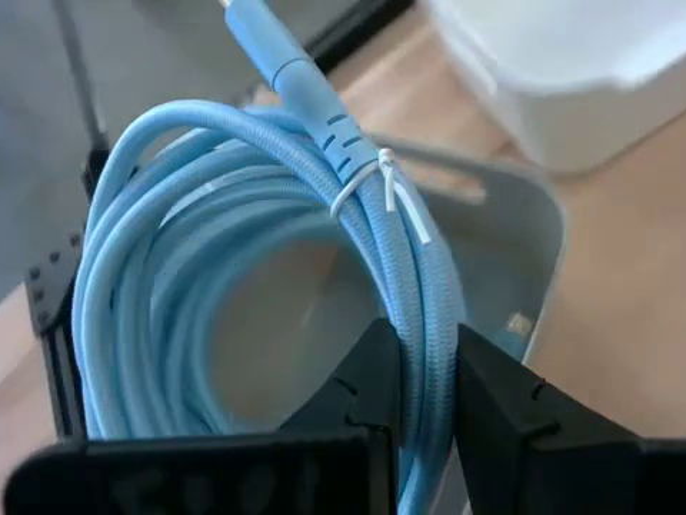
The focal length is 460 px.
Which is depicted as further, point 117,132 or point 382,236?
point 117,132

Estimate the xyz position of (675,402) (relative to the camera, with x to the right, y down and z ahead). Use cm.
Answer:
(13.7, 6.0, 17.6)

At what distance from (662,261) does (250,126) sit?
190 mm

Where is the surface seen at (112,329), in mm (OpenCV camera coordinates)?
(-67, 21, 141)

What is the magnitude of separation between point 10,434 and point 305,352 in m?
0.247

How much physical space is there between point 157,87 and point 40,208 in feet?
2.312

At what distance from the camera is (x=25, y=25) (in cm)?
273.3

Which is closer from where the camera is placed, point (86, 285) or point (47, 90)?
point (86, 285)

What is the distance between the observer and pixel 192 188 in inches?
5.54

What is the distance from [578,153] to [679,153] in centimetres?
5.2

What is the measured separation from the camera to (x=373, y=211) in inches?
3.69

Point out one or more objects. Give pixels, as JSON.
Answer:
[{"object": "coiled light blue cable", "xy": [213, 272]}]

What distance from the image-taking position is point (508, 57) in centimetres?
26.5

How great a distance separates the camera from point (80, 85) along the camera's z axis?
226.1 cm

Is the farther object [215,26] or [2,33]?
[2,33]

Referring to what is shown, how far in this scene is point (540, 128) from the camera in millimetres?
195

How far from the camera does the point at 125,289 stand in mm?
144

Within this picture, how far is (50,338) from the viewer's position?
1.090ft
